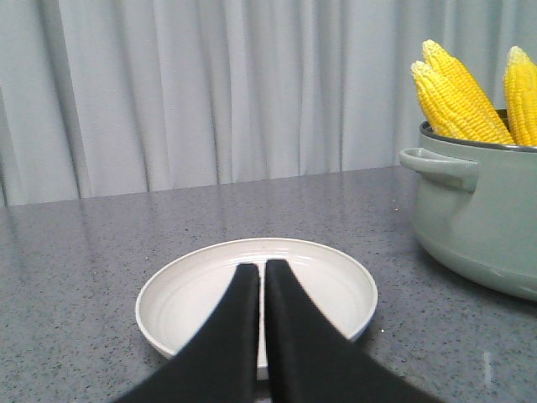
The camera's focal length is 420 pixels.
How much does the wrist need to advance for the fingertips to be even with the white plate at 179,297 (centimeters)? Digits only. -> 20.9
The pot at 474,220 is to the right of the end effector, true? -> Yes.
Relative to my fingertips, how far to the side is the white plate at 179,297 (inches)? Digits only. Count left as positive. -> 2.6
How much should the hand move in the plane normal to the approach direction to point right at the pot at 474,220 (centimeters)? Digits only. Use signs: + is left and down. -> [-17.8, 8.1]
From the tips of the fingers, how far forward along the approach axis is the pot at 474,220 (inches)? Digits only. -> 7.9
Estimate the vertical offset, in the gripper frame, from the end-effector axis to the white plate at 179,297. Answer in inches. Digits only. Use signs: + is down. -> 6.3
